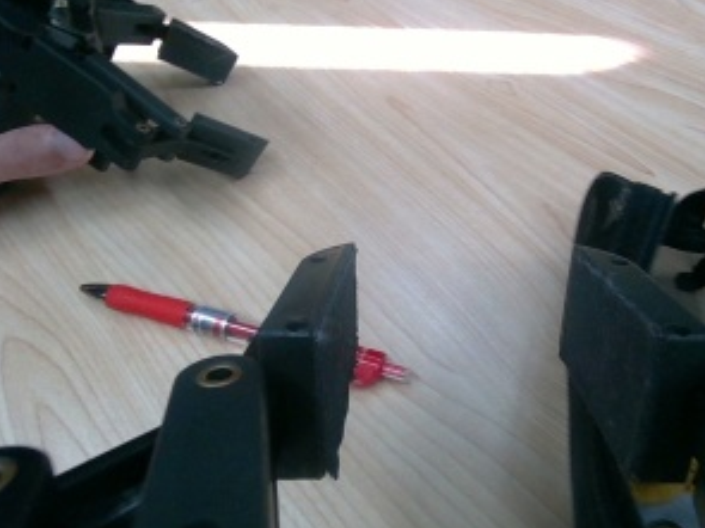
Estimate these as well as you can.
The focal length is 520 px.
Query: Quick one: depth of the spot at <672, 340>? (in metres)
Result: Estimated at 0.07 metres.
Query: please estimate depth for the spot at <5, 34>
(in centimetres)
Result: 21 centimetres from the camera.
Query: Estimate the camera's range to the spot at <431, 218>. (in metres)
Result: Looks like 0.25 metres.
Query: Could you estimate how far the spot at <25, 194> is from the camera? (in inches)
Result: 11 inches from the camera.
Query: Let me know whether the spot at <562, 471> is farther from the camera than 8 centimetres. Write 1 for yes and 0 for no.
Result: 1
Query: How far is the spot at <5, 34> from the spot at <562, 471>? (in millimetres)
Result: Roughly 263 millimetres.
